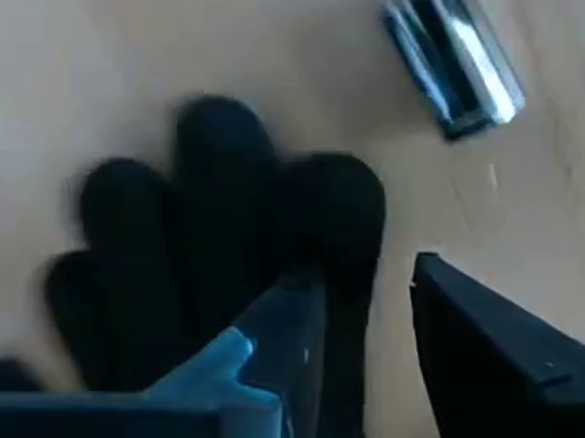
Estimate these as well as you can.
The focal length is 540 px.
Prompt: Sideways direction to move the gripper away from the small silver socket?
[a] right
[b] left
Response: [b]

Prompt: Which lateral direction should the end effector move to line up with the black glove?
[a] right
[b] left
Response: [b]

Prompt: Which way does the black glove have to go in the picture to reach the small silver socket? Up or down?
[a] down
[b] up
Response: [b]

